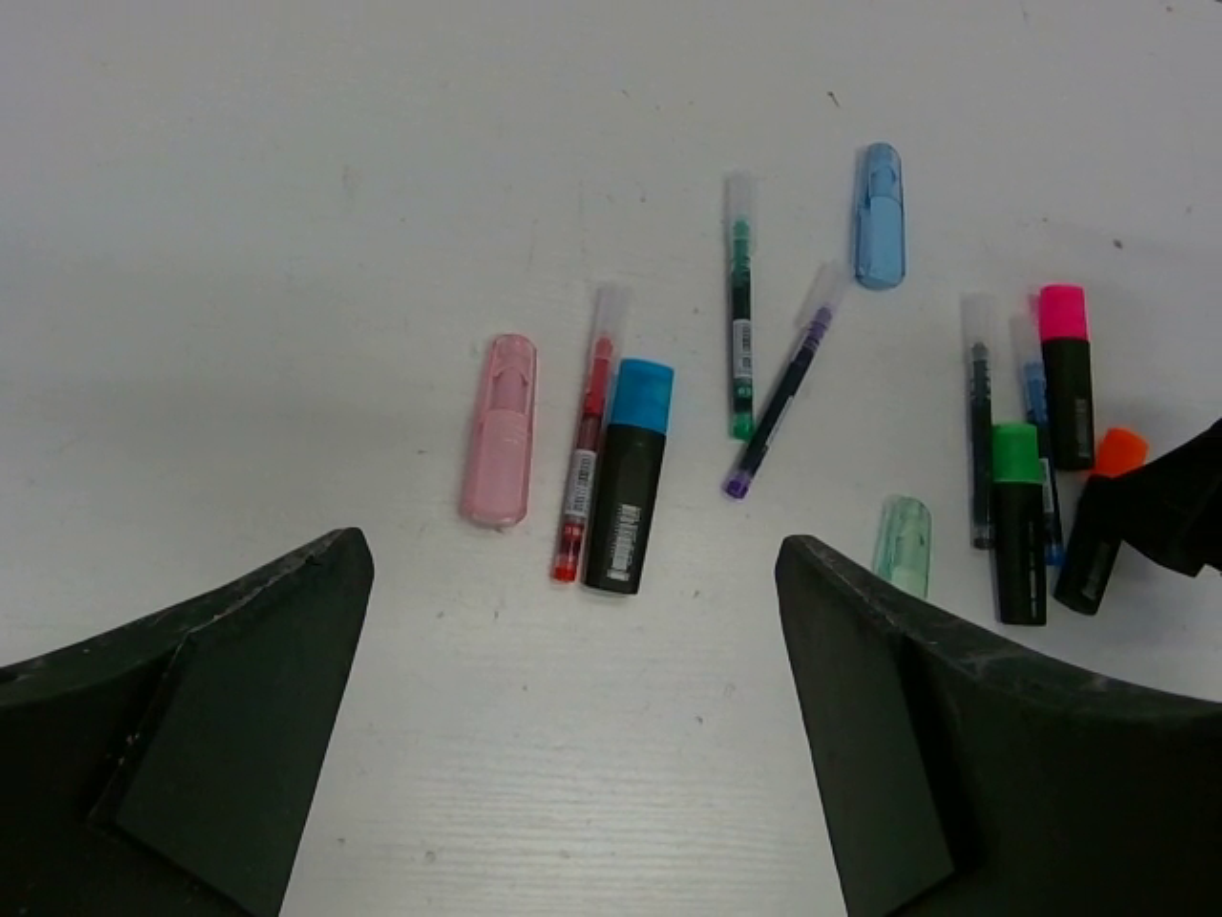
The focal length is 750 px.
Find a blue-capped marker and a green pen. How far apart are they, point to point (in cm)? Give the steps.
Blue-capped marker: at (625, 474), depth ≈ 32.7 cm
Green pen: at (739, 327), depth ≈ 36.6 cm
Difference in the image plane ≈ 9.2 cm
Depth difference = 36.6 − 32.7 = 3.9 cm
Total distance = √(difference in the image plane² + depth difference²) = √(9.2² + 3.9²) = 10.0 cm
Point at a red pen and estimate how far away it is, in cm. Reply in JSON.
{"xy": [585, 459], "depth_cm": 33.1}
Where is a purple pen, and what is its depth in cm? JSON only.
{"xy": [779, 394], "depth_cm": 36.7}
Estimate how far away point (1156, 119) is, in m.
0.492
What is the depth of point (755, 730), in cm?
33.7
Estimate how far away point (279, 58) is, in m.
0.339
